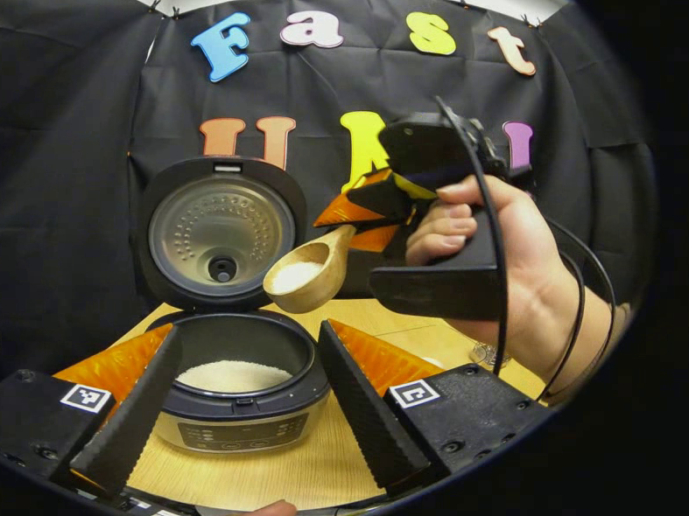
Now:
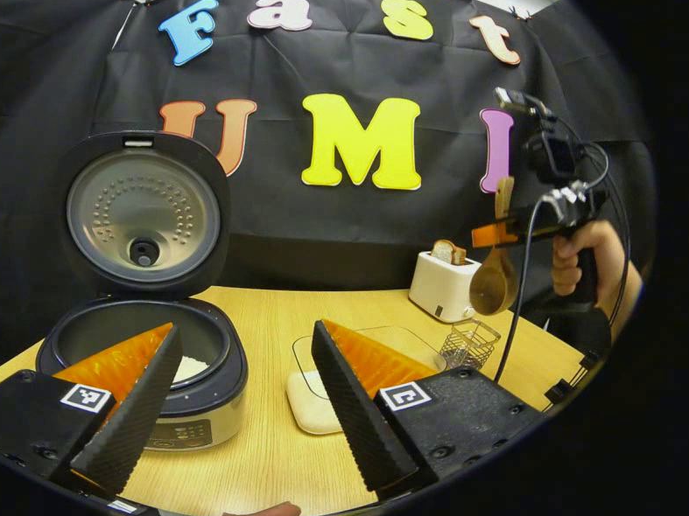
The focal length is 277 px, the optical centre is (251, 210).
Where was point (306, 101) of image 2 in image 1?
[344, 119]
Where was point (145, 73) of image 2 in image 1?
[182, 89]
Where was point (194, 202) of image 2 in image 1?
[272, 223]
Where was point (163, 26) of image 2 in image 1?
[195, 41]
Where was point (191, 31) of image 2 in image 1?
[225, 46]
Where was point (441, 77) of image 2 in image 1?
[466, 91]
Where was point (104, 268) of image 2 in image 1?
[182, 286]
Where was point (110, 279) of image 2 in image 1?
[188, 295]
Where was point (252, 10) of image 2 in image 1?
[284, 27]
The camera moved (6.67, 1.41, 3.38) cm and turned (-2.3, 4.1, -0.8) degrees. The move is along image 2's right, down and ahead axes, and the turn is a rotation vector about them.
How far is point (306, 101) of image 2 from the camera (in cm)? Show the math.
Match in image 1: (344, 119)
Lens distortion: too large to triangulate
Depth ≈ 71.5 cm
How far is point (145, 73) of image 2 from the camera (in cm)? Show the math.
Match in image 1: (182, 89)
Lens distortion: too large to triangulate
Depth ≈ 80.3 cm
